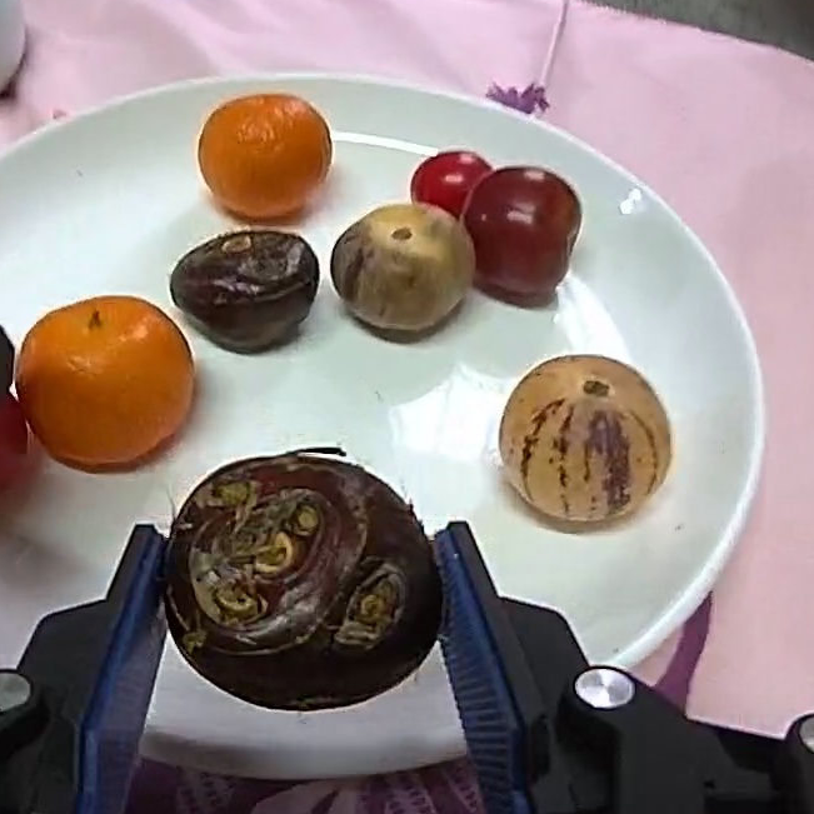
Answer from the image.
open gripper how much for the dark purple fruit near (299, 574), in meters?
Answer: 0.038 meters
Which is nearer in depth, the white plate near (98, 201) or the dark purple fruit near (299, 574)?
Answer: the dark purple fruit
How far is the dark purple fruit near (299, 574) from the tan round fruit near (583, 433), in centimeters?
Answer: 8.6 centimeters
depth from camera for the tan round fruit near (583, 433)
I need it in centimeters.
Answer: 16.0 centimeters
